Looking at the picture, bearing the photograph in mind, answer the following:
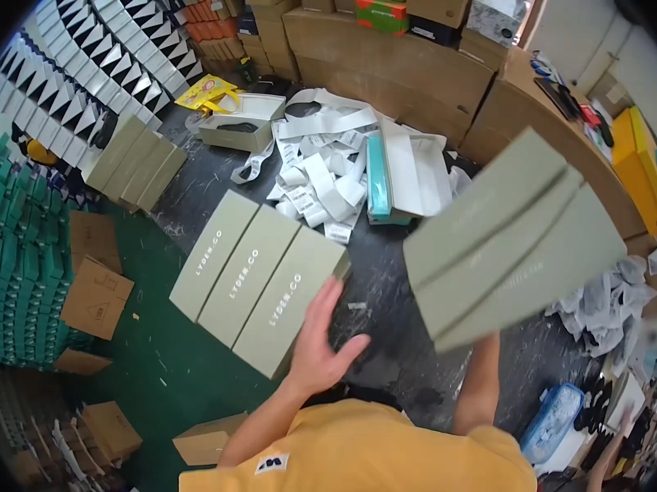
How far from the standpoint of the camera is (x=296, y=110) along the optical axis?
1.004m

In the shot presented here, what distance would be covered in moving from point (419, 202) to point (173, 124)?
1.414 m

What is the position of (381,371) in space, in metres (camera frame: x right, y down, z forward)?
(0.161, 0.385, 0.693)

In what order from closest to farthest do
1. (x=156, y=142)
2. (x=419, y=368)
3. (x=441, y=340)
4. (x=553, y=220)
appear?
1. (x=553, y=220)
2. (x=441, y=340)
3. (x=419, y=368)
4. (x=156, y=142)

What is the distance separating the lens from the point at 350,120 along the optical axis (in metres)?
0.828

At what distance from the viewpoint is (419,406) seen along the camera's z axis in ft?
2.134

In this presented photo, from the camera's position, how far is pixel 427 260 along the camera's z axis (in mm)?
369

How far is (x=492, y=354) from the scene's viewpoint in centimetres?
38.8

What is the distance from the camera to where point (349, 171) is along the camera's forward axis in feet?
2.726

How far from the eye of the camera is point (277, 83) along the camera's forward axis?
1021 mm

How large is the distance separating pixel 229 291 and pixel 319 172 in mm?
482

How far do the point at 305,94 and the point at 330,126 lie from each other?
10.96 inches

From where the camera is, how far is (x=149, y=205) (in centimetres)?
95.8

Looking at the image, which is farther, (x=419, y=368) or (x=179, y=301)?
(x=419, y=368)

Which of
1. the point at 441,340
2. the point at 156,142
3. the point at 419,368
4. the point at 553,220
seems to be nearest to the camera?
the point at 553,220

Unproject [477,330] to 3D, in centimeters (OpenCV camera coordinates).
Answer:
(20.3, 11.4, 28.5)

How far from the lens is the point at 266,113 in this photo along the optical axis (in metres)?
0.872

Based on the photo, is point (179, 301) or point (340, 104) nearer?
point (179, 301)

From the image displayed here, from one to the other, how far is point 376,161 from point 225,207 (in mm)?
476

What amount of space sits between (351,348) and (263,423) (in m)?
0.187

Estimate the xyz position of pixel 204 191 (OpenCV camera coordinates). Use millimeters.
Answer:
(-508, -227, 929)

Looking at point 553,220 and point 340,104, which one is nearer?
point 553,220

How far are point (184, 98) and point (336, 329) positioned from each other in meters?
1.313
